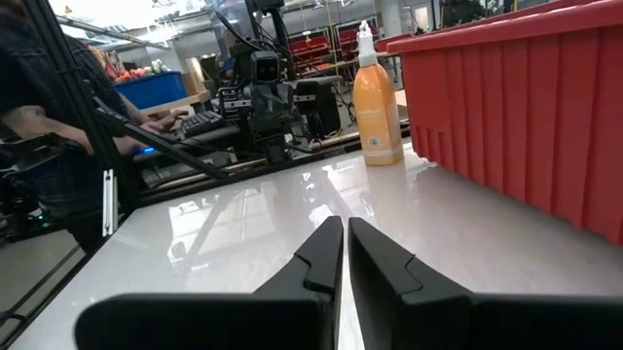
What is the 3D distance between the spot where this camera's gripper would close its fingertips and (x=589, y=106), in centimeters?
29.0

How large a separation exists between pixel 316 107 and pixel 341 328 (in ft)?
1.451

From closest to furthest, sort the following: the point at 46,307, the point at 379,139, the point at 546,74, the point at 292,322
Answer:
the point at 292,322, the point at 546,74, the point at 46,307, the point at 379,139

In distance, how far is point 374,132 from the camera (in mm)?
621

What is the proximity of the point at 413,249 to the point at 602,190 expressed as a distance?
0.184 m

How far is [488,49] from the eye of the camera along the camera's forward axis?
1.154 ft

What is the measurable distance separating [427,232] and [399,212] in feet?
0.217

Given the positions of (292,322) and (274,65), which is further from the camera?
(274,65)

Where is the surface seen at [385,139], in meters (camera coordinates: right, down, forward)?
(0.143, -0.073, 0.617)

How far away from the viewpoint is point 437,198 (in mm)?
460

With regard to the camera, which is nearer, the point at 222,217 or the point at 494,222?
the point at 494,222

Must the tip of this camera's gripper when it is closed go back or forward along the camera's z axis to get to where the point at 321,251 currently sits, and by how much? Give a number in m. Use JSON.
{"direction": "back", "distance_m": 0.031}

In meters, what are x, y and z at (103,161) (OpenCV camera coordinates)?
(-0.470, -0.033, 0.703)

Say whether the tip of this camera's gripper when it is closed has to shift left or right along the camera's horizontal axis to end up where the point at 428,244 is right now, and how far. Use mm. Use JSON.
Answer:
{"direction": "right", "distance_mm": 126}

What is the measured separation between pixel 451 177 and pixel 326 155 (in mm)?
317

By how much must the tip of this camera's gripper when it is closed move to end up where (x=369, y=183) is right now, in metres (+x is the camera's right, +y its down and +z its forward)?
(0.091, -0.007, 0.461)

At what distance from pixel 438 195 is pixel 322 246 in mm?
426

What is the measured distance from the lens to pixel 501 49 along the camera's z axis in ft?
1.092

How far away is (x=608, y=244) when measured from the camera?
305 millimetres

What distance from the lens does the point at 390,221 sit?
0.435 metres

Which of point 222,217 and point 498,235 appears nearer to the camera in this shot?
point 498,235

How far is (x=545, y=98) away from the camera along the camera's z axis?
12.08 inches

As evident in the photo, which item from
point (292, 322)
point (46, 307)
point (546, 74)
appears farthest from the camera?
point (46, 307)

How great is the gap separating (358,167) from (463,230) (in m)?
0.299

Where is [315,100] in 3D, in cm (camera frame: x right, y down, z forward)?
(0.6, -15.0, 62.0)

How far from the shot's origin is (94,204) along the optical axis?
78.6 cm

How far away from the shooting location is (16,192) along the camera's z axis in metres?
0.714
